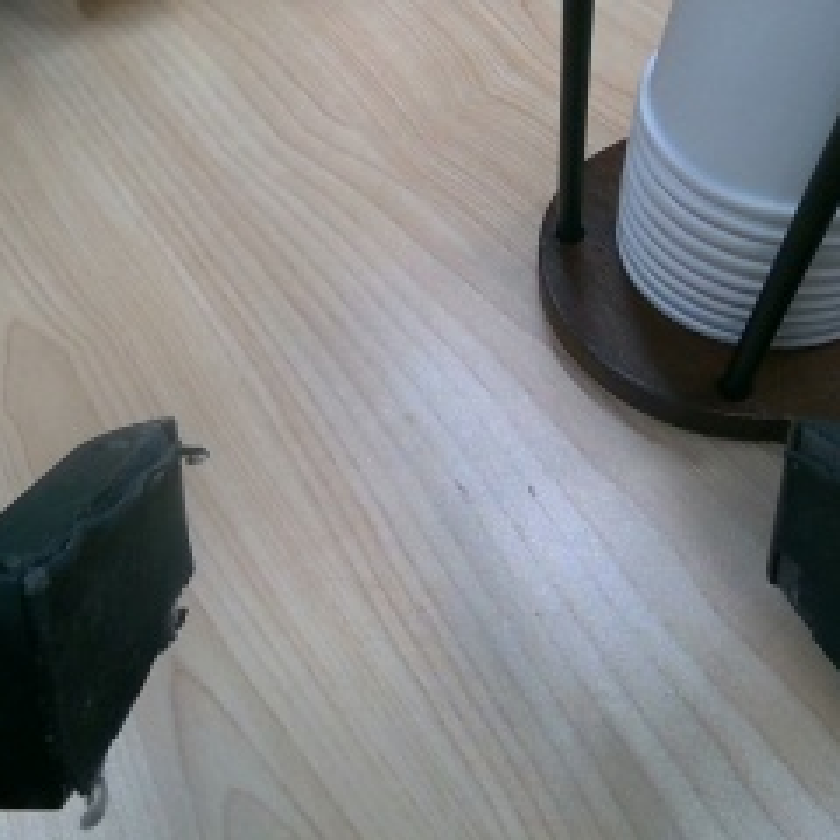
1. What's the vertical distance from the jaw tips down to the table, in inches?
3.0 in
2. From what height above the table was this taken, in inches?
6.9 in
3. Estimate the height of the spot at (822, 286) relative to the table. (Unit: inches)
1.5 in
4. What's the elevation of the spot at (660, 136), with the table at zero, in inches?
2.3 in
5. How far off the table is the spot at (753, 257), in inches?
1.7 in
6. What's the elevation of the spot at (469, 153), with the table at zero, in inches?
0.0 in
